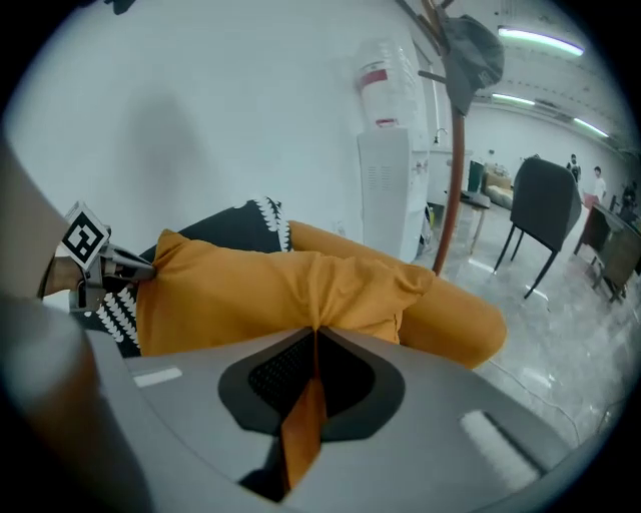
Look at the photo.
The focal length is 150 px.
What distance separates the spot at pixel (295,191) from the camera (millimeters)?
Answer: Somewhere near 579 mm.
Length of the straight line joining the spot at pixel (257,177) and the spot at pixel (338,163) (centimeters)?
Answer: Looks like 38.5 cm.
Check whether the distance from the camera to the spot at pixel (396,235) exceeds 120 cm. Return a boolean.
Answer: false
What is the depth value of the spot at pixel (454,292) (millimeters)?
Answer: I'd estimate 195 mm.
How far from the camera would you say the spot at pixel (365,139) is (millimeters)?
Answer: That's 635 mm.
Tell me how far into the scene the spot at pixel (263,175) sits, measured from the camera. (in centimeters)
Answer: Roughly 47.9 cm.
